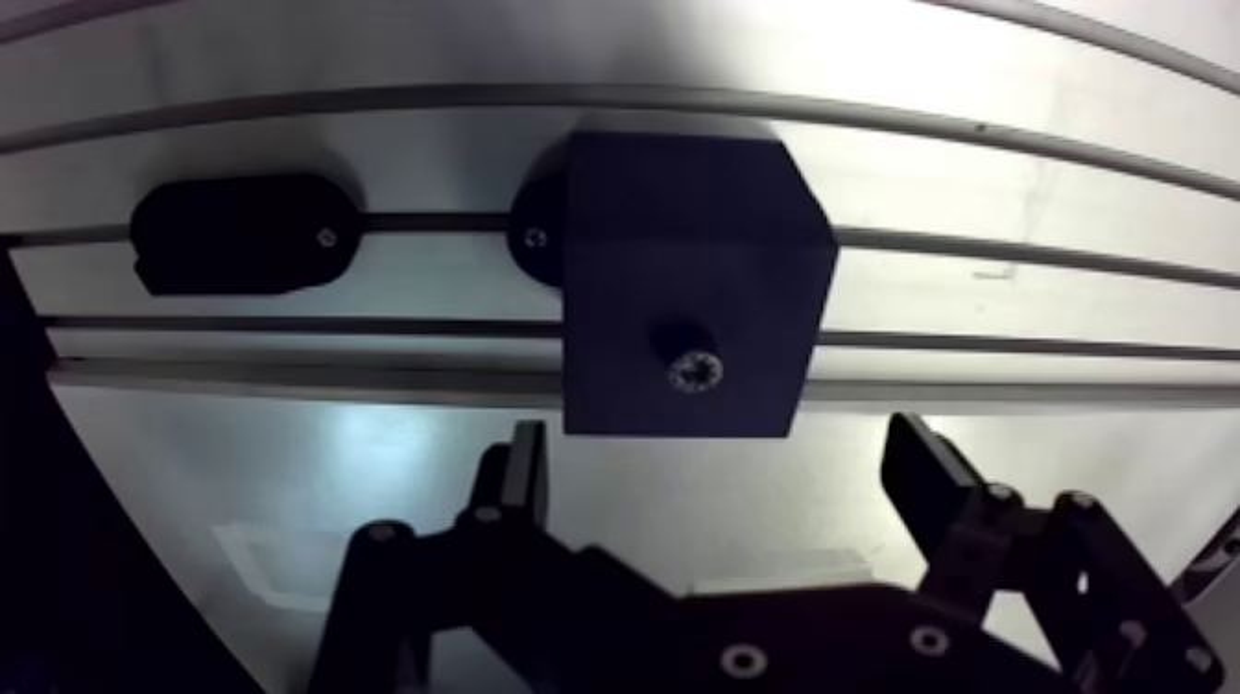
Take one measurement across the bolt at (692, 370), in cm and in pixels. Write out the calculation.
Physical size ~ 1.5 cm
Opposite edges: (668, 370), (722, 370)
Size in the image = 722 - 668 = 54 px
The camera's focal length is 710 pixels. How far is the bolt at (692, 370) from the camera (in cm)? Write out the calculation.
Depth = focal length * physical size / size in the image = 710 * 1.5 / 54 = 19.7 cm
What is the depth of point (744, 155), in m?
0.22
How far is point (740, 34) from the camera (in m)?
0.21
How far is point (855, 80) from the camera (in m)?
0.21
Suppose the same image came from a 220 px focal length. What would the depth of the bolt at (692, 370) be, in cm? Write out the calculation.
Depth = focal length * physical size / size in the image = 220 * 1.5 / 54 = 6.1 cm
